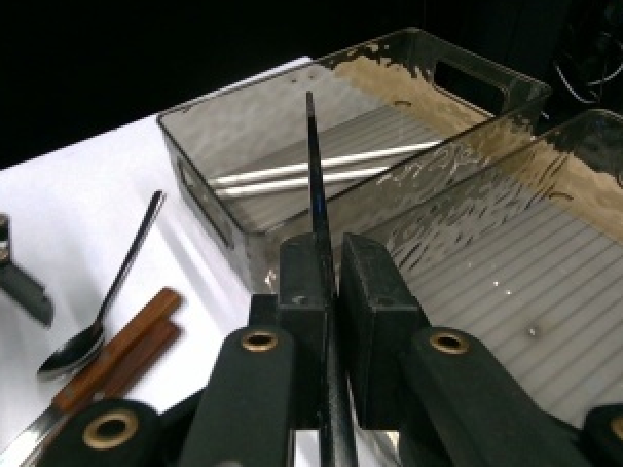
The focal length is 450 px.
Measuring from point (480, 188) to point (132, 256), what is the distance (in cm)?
25.2

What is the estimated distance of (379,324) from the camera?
2.95 inches

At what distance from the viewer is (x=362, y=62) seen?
0.42 metres

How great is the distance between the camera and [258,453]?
0.159 ft

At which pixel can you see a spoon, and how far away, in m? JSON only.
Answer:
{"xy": [103, 307], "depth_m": 0.300}

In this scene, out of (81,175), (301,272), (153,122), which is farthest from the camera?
(153,122)

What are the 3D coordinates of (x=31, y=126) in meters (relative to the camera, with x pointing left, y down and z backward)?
(0.405, -0.155, -0.619)

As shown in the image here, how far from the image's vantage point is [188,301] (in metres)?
0.31

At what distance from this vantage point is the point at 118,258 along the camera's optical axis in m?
0.34

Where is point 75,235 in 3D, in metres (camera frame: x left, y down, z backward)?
(0.194, 0.002, -0.352)

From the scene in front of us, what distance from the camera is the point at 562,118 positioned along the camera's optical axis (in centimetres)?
146.9

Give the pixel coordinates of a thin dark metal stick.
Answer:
[315, 175]

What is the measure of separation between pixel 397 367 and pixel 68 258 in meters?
0.33

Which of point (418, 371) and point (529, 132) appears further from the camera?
point (529, 132)

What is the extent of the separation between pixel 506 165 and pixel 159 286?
0.25 meters

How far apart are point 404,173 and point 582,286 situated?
0.14 meters

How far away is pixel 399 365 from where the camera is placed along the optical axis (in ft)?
0.25

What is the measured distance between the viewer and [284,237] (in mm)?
256

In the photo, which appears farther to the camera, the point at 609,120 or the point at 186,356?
the point at 609,120
